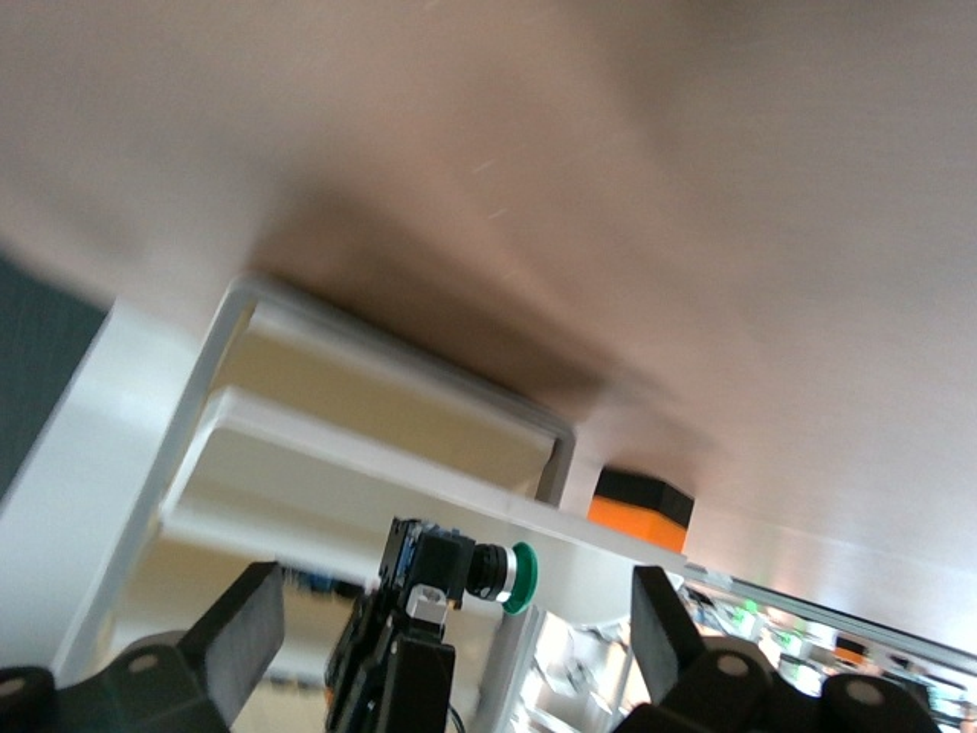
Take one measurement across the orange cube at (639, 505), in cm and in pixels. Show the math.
Actual size ≈ 9.8 cm
Edges: (593, 489), (688, 523)
Size in pixels = sqrt((688 - 593)^2 + (523 - 489)^2) = 101 px
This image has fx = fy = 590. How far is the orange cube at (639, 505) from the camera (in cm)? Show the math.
Distance from the camera = focal length * actual size / size in pixels = 590 * 9.8 / 101 = 57.2 cm
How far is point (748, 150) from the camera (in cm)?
13.9
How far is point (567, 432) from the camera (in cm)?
48.1
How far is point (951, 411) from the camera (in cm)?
22.9
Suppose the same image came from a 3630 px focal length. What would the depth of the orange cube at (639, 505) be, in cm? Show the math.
Distance from the camera = focal length * actual size / size in pixels = 3630 * 9.8 / 101 = 352.2 cm
